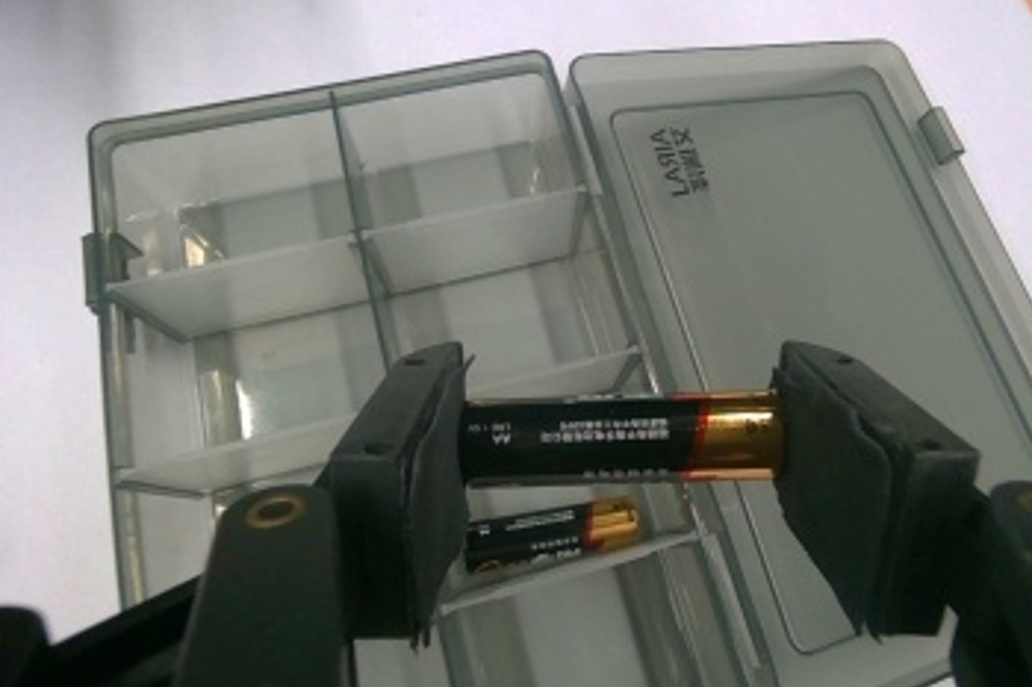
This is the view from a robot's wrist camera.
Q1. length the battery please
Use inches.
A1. 1.7

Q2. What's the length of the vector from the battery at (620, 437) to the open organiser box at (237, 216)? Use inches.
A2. 7.2

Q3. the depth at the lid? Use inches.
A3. 8.6

